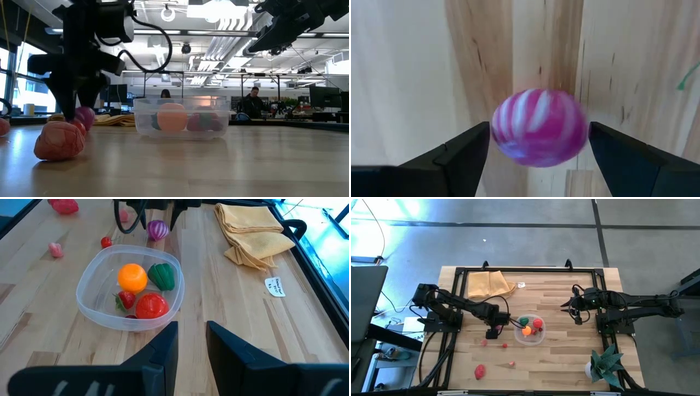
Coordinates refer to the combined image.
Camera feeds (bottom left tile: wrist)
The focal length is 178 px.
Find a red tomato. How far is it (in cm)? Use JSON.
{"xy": [151, 305], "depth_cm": 28.4}
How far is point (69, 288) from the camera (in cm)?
33.0
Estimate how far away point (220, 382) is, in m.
0.08
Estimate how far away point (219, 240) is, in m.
0.49
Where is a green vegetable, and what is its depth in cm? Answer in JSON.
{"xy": [162, 276], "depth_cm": 32.9}
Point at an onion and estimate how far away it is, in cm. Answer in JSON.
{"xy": [157, 229], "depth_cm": 42.6}
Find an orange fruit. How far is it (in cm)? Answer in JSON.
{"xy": [132, 277], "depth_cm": 30.5}
